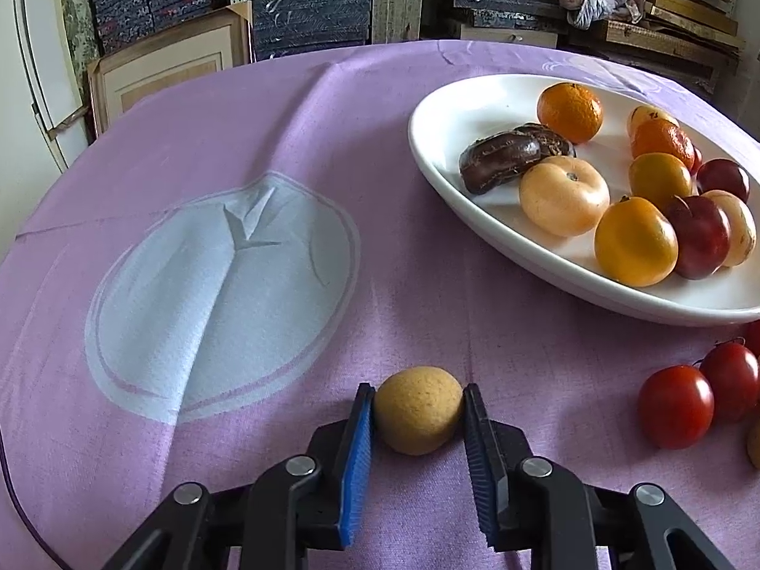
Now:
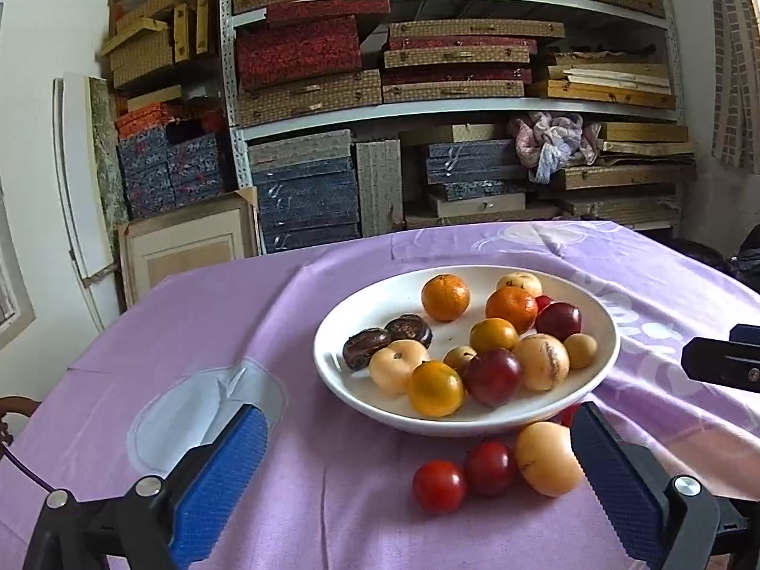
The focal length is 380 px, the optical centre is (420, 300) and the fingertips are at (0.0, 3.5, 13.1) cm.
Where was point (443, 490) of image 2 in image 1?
[695, 411]
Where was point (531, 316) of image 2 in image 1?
[693, 164]
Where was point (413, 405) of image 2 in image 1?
[600, 260]
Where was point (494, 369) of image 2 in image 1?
[709, 225]
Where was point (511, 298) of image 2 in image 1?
[673, 133]
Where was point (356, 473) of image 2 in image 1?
[526, 364]
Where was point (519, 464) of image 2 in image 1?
out of view
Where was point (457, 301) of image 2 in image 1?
[594, 120]
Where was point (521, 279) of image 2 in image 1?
[660, 114]
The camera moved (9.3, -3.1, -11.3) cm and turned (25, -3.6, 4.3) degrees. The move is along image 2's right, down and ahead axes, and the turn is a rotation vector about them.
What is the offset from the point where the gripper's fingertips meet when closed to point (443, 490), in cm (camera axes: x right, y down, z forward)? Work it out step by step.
Same point in image 1: (695, 411)
Lens distortion: too large to triangulate
Estimated depth ≈ 18.3 cm
Right of the camera ≈ 1.2 cm
Down from the camera ≈ 10.1 cm
Offset = (right, down, depth) − fingertips = (1.2, 10.1, 18.3) − (0.0, 3.5, 13.1) = (1.2, 6.6, 5.2) cm
Between the fingers? no
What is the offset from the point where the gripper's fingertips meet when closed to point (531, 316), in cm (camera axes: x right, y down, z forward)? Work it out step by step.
Same point in image 1: (693, 164)
Lens distortion: too large to triangulate
Estimated depth ≈ 31.9 cm
Right of the camera ≈ 9.6 cm
Down from the camera ≈ 1.4 cm
Offset = (right, down, depth) − fingertips = (9.6, 1.4, 31.9) − (0.0, 3.5, 13.1) = (9.6, -2.1, 18.8) cm
Between the fingers? no
